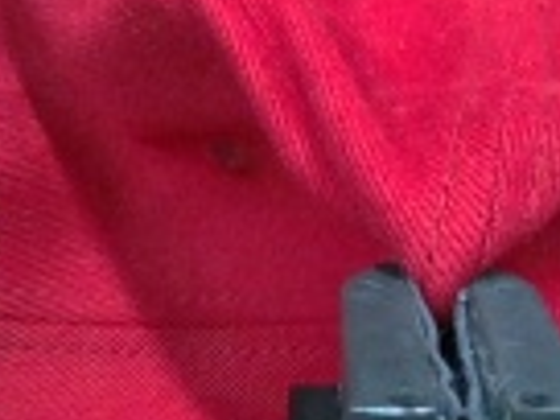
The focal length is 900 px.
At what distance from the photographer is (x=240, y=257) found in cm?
14.0

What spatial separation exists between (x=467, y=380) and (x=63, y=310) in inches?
3.20

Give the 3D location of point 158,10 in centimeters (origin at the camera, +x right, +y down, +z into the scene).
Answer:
(-1.6, -2.6, 12.1)

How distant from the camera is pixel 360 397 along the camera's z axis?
0.262 ft

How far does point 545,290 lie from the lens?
120mm

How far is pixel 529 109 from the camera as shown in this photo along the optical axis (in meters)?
0.118

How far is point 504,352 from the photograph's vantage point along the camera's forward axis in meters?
0.086

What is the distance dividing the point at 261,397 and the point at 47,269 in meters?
0.041

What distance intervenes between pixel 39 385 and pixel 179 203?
39 mm

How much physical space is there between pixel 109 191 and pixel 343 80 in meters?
0.049

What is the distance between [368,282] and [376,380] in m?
0.030

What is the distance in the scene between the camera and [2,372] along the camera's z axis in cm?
15.0

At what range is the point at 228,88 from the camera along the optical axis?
125 millimetres

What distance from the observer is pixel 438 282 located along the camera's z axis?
10.7 centimetres

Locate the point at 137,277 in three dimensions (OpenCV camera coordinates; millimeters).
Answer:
(-23, 11, 148)

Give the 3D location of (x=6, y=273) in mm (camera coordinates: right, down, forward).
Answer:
(-44, 11, 150)

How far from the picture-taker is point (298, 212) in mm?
133
